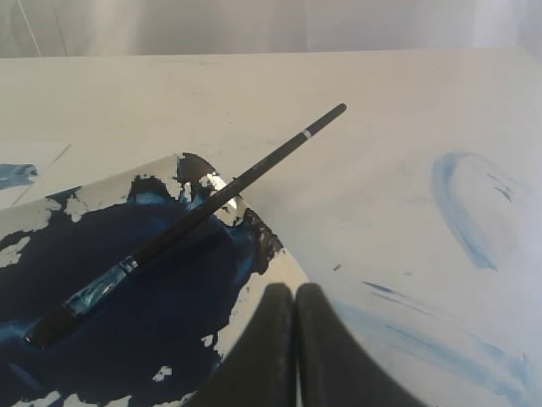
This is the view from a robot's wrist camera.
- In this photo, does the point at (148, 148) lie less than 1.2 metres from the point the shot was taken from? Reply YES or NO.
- YES
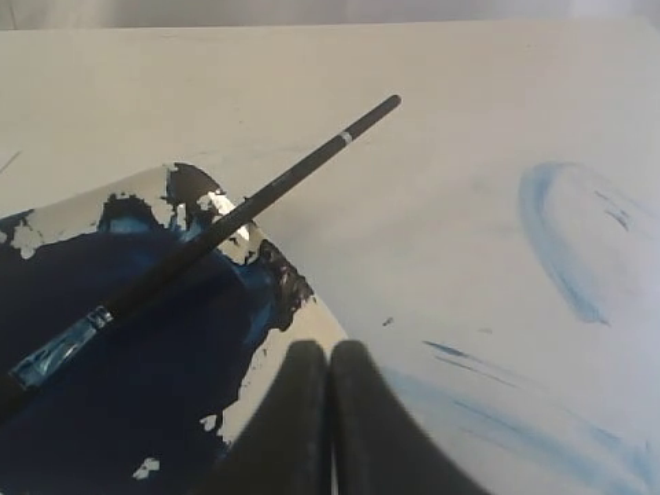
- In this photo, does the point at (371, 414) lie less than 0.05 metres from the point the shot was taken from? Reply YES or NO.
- NO
